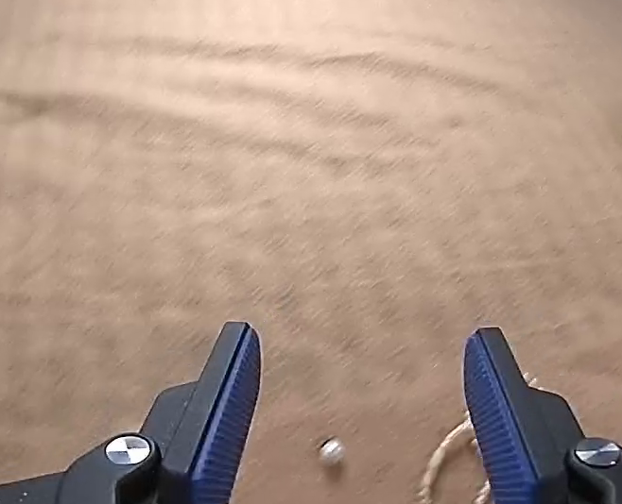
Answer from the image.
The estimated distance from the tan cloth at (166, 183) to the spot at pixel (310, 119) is 0.096 m.
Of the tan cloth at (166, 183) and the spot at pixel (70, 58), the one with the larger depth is the spot at pixel (70, 58).
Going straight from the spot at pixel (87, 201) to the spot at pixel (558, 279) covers 0.250 m.
